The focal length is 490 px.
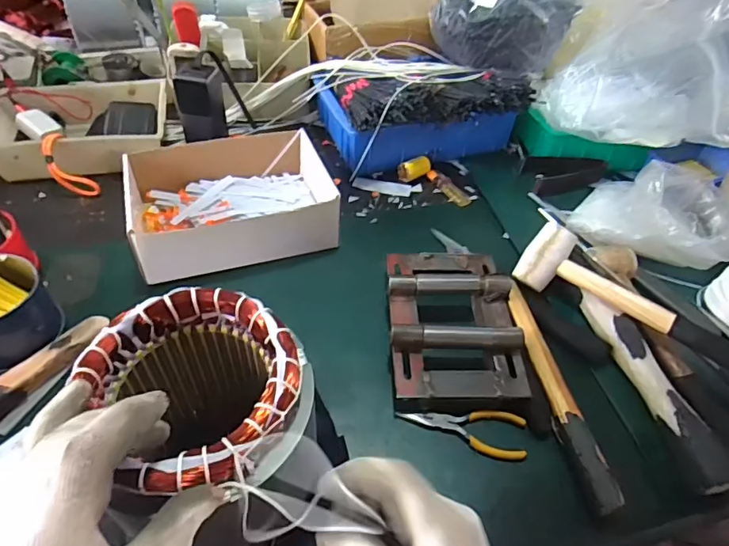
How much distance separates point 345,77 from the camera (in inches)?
30.32

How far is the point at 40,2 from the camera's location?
41.69 inches

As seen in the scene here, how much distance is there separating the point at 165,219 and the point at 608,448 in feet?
1.922

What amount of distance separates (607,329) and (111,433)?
1.639ft

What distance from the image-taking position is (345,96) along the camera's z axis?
2.445ft

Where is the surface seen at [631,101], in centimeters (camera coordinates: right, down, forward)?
(37.8, -24.2, 69.1)

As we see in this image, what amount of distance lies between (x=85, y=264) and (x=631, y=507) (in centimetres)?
65.8

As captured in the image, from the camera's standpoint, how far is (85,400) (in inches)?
11.01

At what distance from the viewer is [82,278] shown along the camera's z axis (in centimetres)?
59.2

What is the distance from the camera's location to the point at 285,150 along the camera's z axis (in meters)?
0.716

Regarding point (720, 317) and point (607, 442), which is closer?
point (607, 442)

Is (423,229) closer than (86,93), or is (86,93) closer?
(423,229)

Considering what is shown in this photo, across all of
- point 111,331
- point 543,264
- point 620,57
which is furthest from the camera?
point 620,57

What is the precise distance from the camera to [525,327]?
537mm

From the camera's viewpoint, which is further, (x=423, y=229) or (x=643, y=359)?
(x=423, y=229)

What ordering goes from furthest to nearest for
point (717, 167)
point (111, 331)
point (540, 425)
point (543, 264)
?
point (717, 167), point (543, 264), point (540, 425), point (111, 331)

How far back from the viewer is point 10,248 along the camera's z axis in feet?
1.752

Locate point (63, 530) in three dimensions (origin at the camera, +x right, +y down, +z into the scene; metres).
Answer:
(-0.131, 0.112, 0.213)

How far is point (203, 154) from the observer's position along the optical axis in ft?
2.265

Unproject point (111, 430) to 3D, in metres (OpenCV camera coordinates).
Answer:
(-0.119, 0.074, 0.230)

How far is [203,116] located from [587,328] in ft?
1.960

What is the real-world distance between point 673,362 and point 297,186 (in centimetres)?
52.2

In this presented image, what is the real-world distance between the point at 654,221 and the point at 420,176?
0.329m
